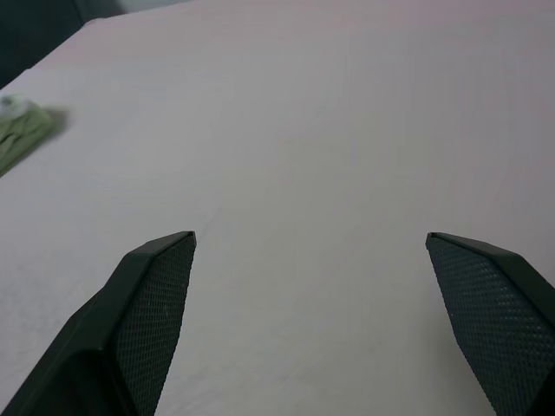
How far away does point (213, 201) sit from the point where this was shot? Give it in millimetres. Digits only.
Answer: 261
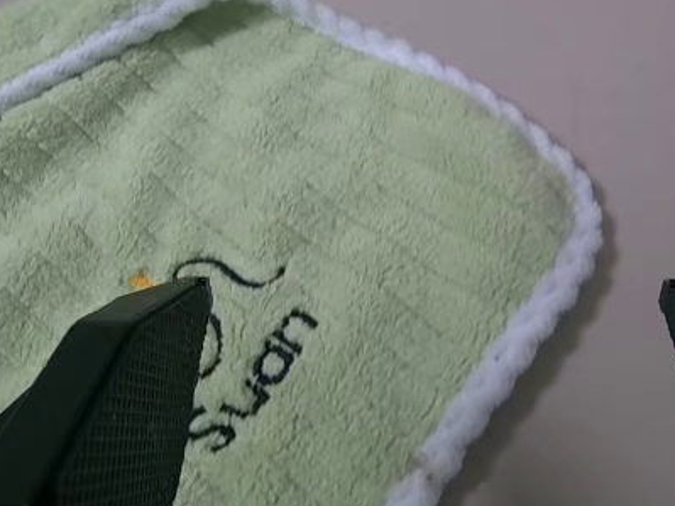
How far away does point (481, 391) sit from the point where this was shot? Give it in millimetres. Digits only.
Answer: 145
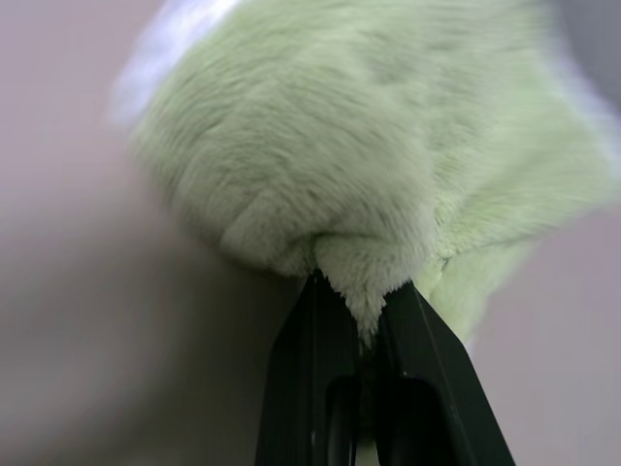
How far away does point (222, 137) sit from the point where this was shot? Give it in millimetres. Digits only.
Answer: 69
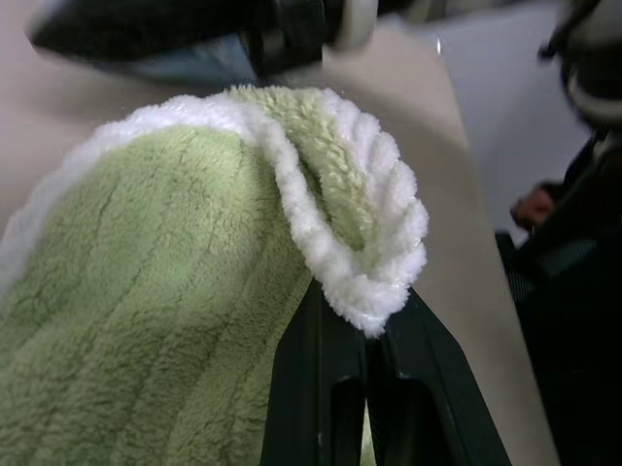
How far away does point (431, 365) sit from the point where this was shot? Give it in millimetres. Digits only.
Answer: 62
